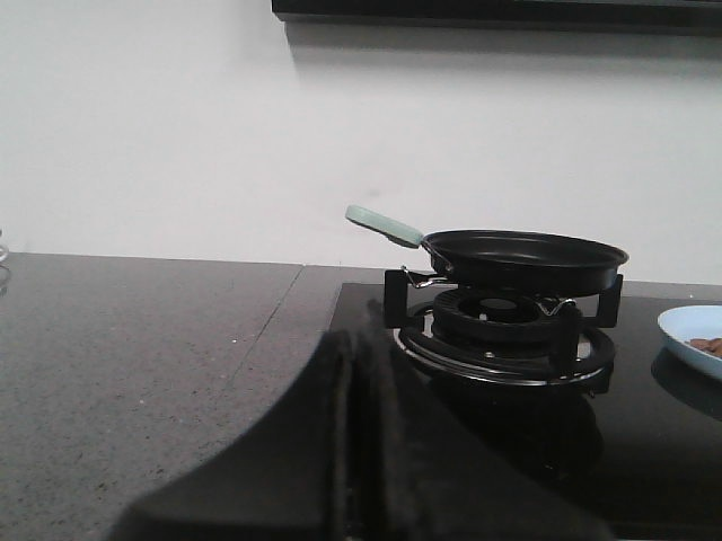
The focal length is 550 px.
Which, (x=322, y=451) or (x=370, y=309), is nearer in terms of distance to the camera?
(x=322, y=451)

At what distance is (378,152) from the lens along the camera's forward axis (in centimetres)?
72.3

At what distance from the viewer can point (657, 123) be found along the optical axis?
0.703 m

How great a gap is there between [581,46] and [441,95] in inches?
7.00

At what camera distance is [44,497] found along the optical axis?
273 mm

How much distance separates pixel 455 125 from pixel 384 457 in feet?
2.207

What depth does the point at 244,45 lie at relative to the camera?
0.696m

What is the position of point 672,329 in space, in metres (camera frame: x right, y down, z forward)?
(0.272, 0.074, 0.489)

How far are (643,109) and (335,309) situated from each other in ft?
1.526

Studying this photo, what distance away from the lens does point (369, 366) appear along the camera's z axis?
0.107 m

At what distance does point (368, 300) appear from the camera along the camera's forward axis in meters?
0.610

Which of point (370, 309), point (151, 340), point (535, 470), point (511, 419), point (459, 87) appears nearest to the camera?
point (535, 470)

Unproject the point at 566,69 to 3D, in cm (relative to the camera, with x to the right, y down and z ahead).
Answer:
(25.5, -21.9, 69.2)

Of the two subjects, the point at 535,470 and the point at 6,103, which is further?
the point at 6,103

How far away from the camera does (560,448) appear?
1.067 ft

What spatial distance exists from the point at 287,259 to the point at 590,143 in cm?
42.6

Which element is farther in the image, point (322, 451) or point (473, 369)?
point (473, 369)

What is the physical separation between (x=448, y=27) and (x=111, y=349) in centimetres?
51.9

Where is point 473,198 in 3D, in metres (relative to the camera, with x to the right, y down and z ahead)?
(0.148, -0.062, 0.734)

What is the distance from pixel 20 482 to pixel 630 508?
306 mm

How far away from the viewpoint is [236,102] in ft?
2.339

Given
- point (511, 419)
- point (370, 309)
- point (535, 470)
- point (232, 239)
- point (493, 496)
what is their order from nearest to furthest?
1. point (493, 496)
2. point (535, 470)
3. point (511, 419)
4. point (370, 309)
5. point (232, 239)

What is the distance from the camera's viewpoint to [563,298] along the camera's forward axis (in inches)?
16.05
